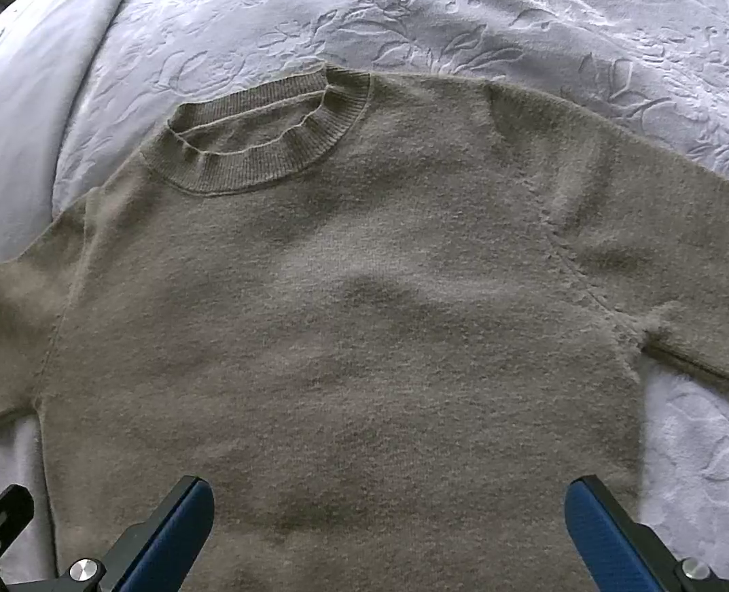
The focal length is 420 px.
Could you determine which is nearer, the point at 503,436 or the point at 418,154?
the point at 503,436

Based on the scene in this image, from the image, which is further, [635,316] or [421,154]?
[421,154]

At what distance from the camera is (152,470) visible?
0.721 ft

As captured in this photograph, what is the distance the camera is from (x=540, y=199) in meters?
0.228

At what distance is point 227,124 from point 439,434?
25.0 centimetres

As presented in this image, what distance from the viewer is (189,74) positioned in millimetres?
312

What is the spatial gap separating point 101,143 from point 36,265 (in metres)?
0.123

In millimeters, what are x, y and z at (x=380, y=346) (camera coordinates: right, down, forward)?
(9, 26, 220)

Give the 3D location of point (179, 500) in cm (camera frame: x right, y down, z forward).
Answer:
(-5.0, 5.2, 9.4)

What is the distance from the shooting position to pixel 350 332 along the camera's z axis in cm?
22.5

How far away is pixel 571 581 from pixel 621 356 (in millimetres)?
122

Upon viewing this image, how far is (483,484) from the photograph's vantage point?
187mm

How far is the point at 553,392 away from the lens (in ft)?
0.637

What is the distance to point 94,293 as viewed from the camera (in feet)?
0.884

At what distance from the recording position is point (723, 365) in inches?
6.91

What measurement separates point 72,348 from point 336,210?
0.221 metres

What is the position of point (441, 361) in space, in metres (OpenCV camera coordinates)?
(0.040, 0.033, 0.211)

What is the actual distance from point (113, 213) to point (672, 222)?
0.388 metres

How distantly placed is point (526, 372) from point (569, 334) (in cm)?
3.2

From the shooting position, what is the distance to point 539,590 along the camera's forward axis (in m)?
0.159
